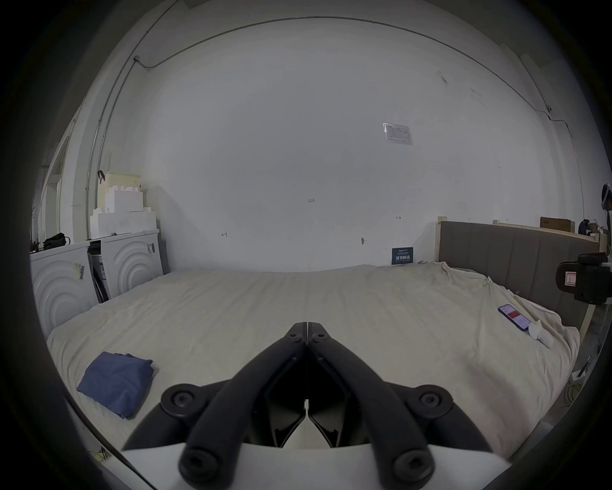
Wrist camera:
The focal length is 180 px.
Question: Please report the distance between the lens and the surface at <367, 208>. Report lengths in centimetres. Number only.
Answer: 116.7

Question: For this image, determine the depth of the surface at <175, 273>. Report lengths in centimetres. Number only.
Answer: 107.9

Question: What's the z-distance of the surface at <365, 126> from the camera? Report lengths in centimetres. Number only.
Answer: 107.1

